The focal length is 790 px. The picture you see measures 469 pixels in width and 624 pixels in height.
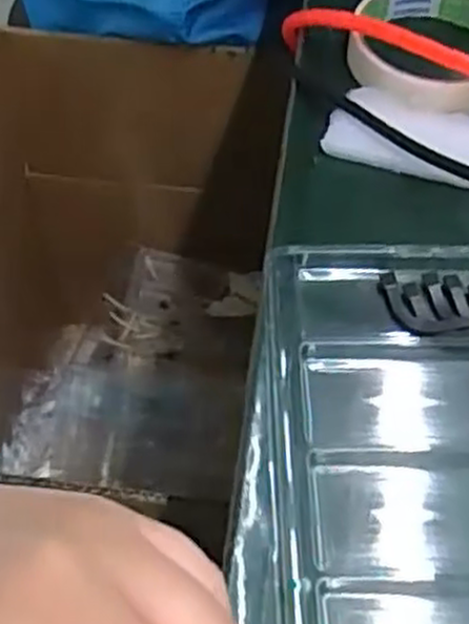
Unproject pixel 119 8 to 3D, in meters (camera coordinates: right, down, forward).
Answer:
(-0.097, -0.256, 0.633)

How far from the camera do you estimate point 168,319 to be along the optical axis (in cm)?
90.4

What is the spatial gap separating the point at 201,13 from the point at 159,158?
198mm

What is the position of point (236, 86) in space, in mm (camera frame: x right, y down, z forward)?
(2, -211, 714)

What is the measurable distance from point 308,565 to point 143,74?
53.3cm

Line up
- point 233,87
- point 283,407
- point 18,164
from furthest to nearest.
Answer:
point 18,164 → point 233,87 → point 283,407

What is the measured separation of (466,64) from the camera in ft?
1.184

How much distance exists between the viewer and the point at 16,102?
75.4 cm

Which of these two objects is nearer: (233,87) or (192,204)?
(233,87)

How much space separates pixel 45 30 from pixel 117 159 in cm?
17.1

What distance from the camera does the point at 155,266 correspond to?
3.126ft

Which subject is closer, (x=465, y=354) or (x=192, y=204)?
(x=465, y=354)

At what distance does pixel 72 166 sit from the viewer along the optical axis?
82.5 centimetres

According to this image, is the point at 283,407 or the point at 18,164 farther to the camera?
the point at 18,164

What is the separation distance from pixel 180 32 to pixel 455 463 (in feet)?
1.538

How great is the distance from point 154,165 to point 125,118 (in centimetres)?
7.2

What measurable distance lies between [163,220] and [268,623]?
2.132ft

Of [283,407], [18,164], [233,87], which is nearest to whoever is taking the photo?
[283,407]

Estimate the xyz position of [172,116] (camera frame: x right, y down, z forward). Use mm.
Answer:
(-60, -192, 749)

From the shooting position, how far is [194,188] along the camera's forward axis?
836 mm

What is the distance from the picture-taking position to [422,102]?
373mm

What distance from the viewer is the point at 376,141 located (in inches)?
14.28

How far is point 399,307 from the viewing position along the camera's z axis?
0.327 metres
